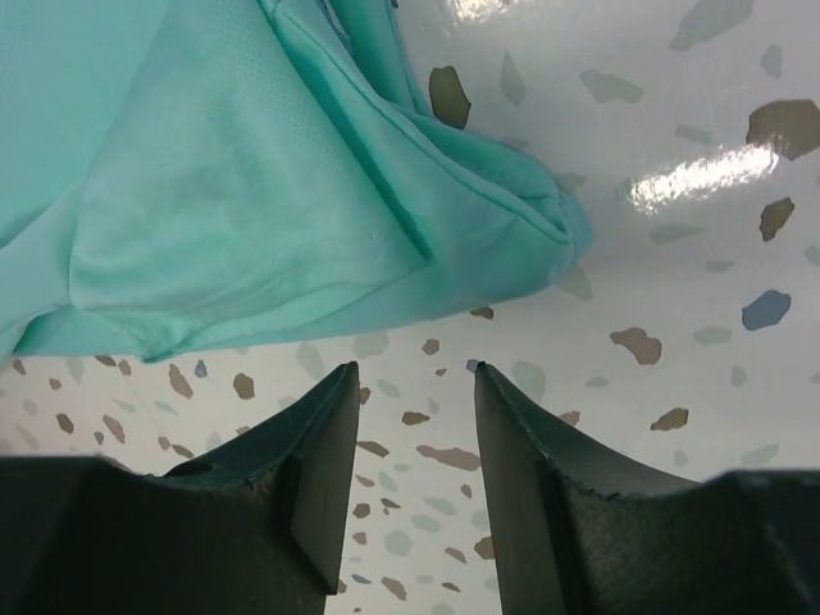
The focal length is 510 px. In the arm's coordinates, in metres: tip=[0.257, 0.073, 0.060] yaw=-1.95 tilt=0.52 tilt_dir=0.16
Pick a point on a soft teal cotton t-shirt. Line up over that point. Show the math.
Soft teal cotton t-shirt: pixel (232, 172)
Going straight down, the gripper lands at: (454, 306)
Offset right in the image ~ -0.065 m
Offset up in the image ~ 0.054 m
Image right, in the arm's axes = (cos(yaw), sin(yaw)) = (cos(-1.95), sin(-1.95)) = (-0.370, -0.929)
Image up, in the arm's axes = (-sin(yaw), cos(yaw)) = (0.929, -0.370)
Move = offset right * image right + offset up * image up = -0.065 * (-0.370, -0.929) + 0.054 * (0.929, -0.370) = (0.074, 0.040) m
Goal = tip + move = (0.257, 0.073) + (0.074, 0.040) = (0.331, 0.113) m
Distance to move = sqrt(0.074**2 + 0.040**2) = 0.084 m
Lined up to begin with (within 0.02 m)? 0.084 >= 0.02, so no
